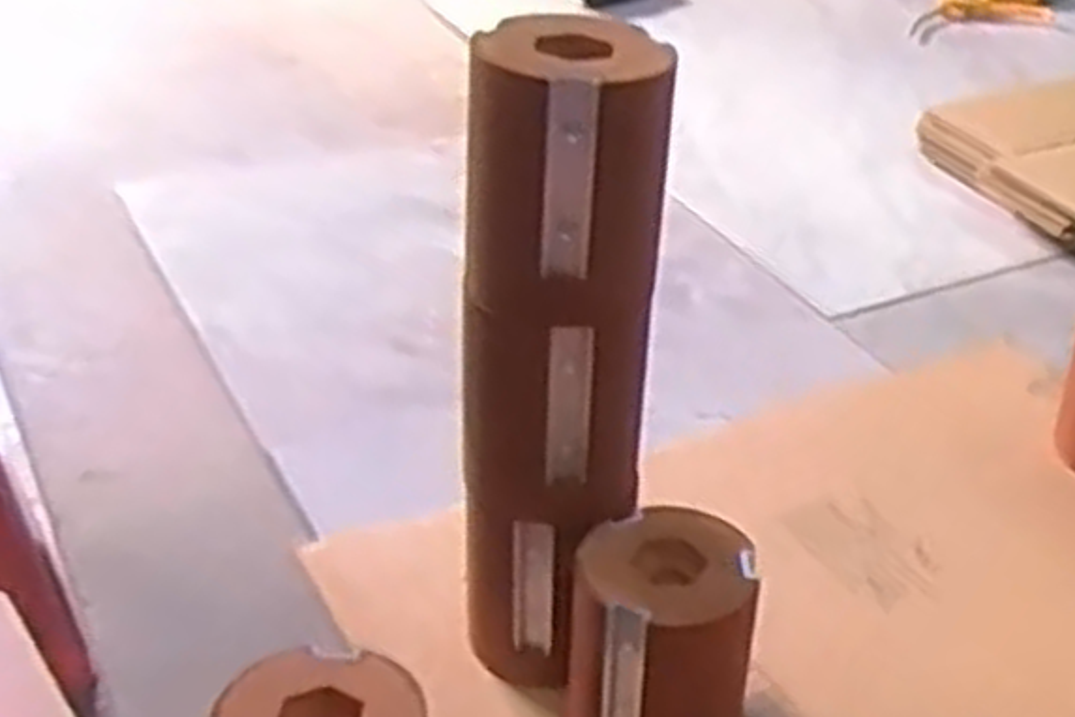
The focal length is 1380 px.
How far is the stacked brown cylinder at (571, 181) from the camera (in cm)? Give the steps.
Edge pixels: (538, 14), (538, 305)
Physical size ≈ 11.6 cm
Size in pixels = 305 − 14 = 291 px
Depth = focal length × physical size / size in pixels = 1380 × 11.6 / 291 = 55.0 cm
